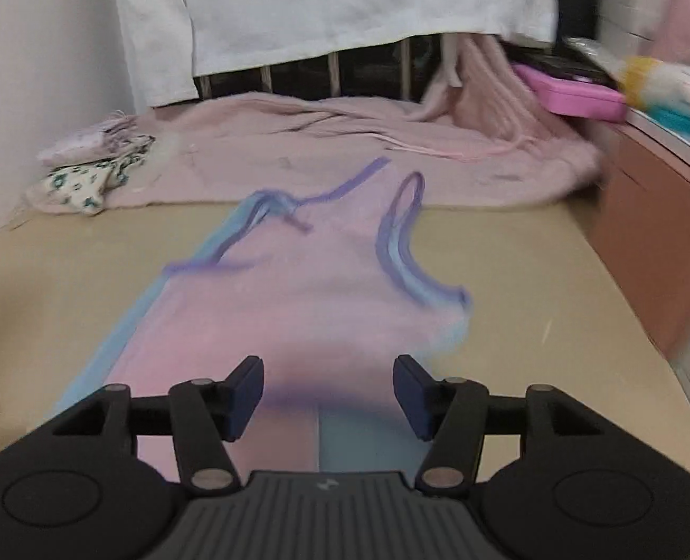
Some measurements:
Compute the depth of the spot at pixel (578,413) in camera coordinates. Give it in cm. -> 7.4
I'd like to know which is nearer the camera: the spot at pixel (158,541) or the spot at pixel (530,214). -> spot at pixel (158,541)
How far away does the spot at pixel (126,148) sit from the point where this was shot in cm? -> 51.2
